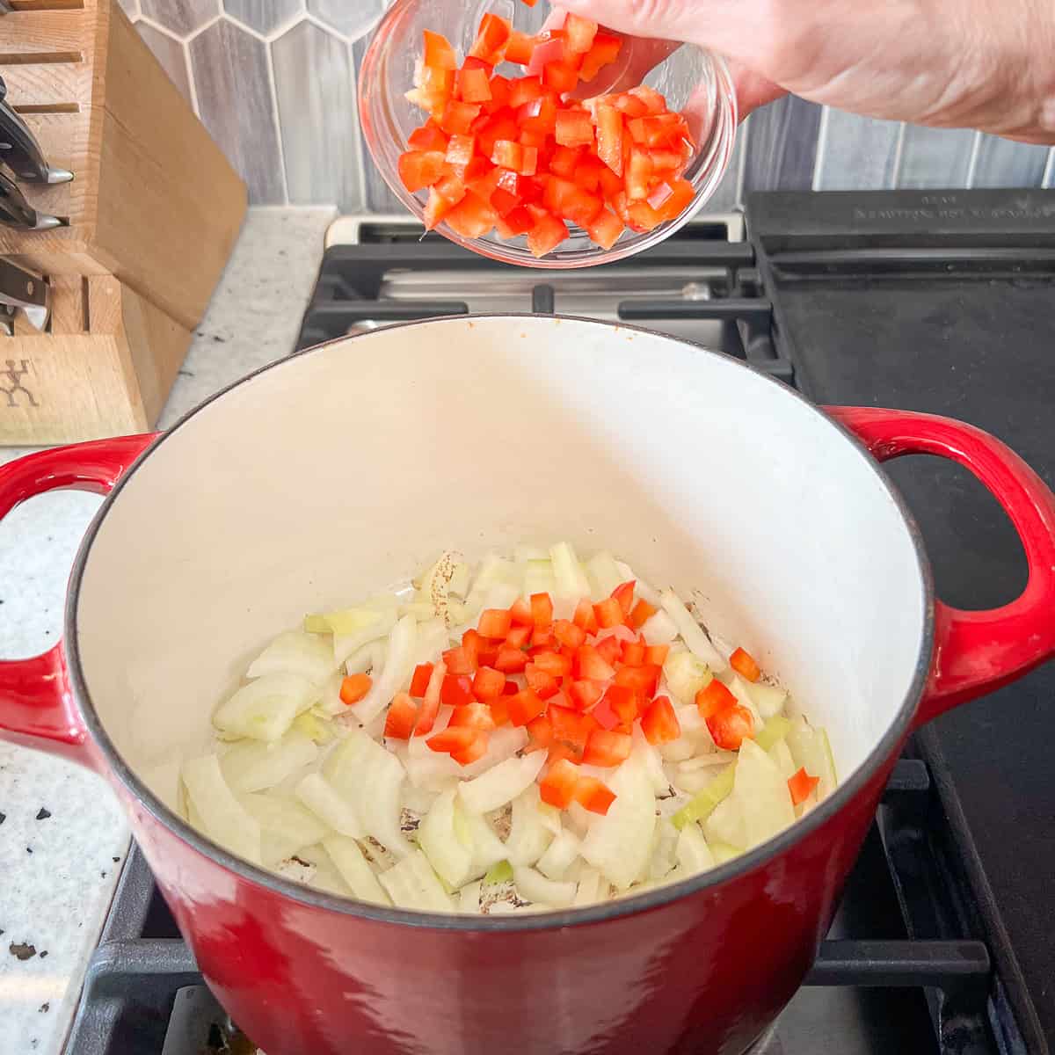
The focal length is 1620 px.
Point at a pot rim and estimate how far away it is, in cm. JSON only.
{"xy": [481, 920], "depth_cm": 39.1}
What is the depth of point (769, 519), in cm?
57.4
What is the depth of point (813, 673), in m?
0.573
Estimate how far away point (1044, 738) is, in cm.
56.2
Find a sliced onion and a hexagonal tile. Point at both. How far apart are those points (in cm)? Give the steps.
Sliced onion: pixel (390, 670), depth ≈ 59.7 cm
Hexagonal tile: pixel (317, 117), depth ≈ 81.3 cm
Gap in the image plane ≈ 26.3 cm
Depth gap = 81.3 - 59.7 = 21.6 cm
Distance = √(gap in the image plane² + depth gap²) = √(26.3² + 21.6²) = 34.0 cm
